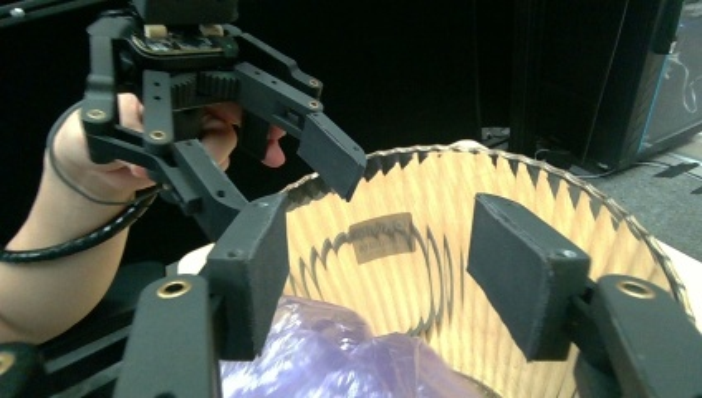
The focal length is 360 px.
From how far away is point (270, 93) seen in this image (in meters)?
0.174

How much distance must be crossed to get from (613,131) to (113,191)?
5.296 ft

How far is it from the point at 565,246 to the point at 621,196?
164.9cm

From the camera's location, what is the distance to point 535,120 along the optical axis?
155.2 cm

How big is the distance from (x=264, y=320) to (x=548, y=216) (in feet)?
0.586

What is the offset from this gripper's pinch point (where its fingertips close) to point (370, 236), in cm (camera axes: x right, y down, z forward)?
(0.6, 2.1, 15.0)

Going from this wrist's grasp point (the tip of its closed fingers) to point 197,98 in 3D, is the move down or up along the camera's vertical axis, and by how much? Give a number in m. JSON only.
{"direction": "up", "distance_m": 0.056}

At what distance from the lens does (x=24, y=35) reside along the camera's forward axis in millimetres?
910

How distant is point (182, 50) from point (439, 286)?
21.4 cm

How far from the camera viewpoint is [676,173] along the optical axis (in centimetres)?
141.8

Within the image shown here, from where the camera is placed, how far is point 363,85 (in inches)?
52.06

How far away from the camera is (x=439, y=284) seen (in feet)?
0.849

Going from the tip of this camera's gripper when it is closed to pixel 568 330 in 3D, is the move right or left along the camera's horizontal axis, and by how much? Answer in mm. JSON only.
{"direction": "right", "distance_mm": 35}

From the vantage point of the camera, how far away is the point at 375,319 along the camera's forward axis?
0.887ft

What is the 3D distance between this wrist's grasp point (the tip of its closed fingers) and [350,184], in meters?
0.053

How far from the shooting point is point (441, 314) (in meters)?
0.262

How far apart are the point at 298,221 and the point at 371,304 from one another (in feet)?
0.283

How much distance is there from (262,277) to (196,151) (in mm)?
72

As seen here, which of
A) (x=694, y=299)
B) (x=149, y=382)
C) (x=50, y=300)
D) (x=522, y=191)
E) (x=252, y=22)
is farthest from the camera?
(x=252, y=22)

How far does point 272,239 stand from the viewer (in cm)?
8.3

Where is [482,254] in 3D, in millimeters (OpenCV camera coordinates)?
(35, 15, 95)

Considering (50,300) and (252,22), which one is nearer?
(50,300)

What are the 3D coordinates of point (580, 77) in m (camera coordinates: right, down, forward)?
(0.827, -0.436, 1.283)

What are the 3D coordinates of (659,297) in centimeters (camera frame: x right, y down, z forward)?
(5.3, 1.7, 6.1)

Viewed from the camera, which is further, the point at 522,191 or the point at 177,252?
the point at 177,252

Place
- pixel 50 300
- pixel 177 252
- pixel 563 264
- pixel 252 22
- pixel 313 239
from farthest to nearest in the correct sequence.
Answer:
pixel 177 252
pixel 252 22
pixel 50 300
pixel 313 239
pixel 563 264
